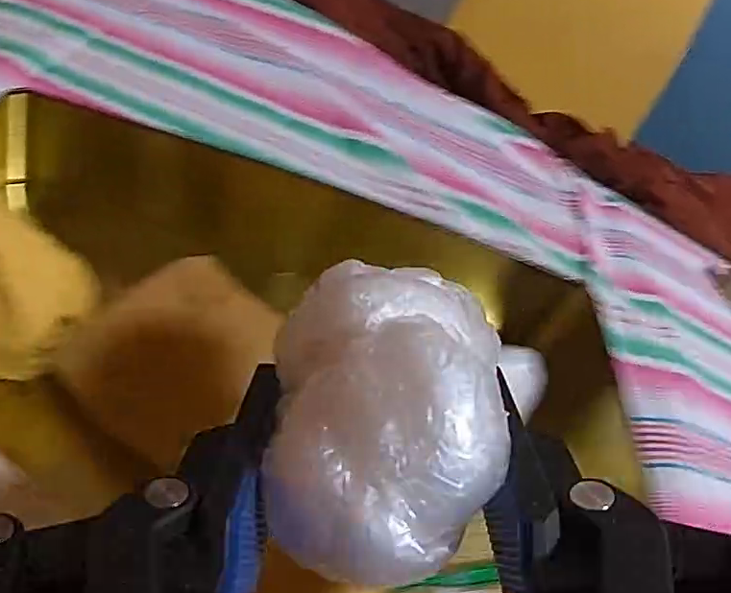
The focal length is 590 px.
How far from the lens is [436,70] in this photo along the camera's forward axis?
524 mm

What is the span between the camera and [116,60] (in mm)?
315

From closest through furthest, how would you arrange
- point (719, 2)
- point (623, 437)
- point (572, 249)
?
1. point (623, 437)
2. point (572, 249)
3. point (719, 2)

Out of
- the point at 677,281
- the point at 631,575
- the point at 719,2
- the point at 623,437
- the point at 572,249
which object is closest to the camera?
the point at 631,575

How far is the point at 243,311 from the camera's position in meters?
0.198

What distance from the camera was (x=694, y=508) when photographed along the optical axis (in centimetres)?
26.4

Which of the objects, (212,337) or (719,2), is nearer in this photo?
(212,337)

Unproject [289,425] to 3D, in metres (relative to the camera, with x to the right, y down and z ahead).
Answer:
(-0.012, 0.021, 0.095)

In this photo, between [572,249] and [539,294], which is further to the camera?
[572,249]

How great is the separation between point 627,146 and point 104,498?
0.486m

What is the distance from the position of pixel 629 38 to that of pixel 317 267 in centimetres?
83.7

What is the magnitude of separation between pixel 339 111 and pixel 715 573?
341 millimetres

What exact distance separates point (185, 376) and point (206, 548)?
11.2 centimetres

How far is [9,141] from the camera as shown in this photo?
8.15 inches

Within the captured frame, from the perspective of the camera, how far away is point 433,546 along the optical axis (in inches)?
3.53

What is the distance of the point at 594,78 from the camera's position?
878mm

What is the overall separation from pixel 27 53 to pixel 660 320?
440mm

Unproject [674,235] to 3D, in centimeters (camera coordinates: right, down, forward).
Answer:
(27.6, -4.8, 47.4)

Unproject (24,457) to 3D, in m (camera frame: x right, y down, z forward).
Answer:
(-0.111, 0.056, 0.166)

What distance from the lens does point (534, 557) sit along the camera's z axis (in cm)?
7.4

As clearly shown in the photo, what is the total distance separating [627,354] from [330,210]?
20.7cm

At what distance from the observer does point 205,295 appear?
0.648 feet

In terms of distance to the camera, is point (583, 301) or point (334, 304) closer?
point (334, 304)
